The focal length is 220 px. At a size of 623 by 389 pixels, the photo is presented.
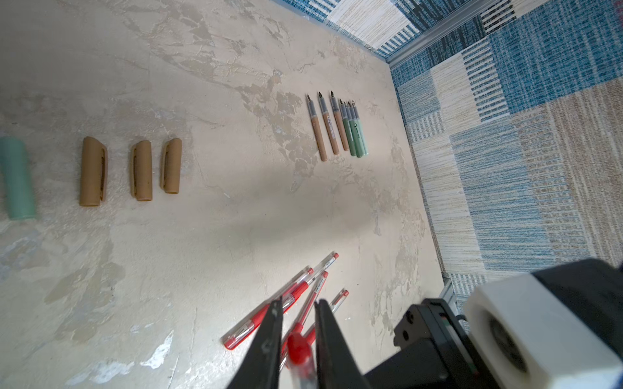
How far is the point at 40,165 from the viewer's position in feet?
0.591

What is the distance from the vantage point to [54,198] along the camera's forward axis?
0.182 m

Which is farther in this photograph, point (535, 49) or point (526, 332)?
point (535, 49)

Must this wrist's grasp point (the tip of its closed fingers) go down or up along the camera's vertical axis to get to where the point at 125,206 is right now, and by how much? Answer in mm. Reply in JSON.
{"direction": "up", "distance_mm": 34}

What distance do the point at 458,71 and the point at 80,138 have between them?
0.867m

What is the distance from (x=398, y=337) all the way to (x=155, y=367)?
22.0 centimetres

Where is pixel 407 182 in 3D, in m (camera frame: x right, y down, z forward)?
(0.325, -0.017, 0.655)

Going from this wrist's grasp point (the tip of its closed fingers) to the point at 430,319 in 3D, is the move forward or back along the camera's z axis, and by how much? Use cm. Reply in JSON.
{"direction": "forward", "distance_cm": 4.8}

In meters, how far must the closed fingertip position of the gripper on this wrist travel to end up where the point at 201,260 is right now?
0.189

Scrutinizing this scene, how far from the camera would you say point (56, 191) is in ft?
0.601

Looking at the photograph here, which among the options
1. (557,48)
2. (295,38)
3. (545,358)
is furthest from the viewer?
(557,48)

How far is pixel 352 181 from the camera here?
469mm

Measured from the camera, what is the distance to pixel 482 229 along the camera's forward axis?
0.656 m

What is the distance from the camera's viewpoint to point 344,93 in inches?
20.43

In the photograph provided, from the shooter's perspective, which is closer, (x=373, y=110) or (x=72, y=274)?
(x=72, y=274)

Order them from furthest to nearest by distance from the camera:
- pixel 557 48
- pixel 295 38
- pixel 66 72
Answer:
pixel 557 48 → pixel 295 38 → pixel 66 72

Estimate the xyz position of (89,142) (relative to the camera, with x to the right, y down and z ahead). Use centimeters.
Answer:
(-18.7, -3.8, 19.5)

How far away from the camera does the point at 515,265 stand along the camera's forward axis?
0.611m

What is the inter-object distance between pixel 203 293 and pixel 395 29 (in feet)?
2.569

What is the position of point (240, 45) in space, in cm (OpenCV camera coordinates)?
(-9.1, -21.0, 34.2)

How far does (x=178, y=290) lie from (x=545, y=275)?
0.270 metres

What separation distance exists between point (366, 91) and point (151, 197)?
56.7 centimetres

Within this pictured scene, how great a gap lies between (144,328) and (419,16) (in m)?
0.865

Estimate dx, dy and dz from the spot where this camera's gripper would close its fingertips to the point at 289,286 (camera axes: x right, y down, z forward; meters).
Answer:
(-0.013, 0.081, 0.217)

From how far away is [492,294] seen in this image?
82mm

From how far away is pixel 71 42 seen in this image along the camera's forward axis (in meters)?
0.209

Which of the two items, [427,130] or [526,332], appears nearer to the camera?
[526,332]
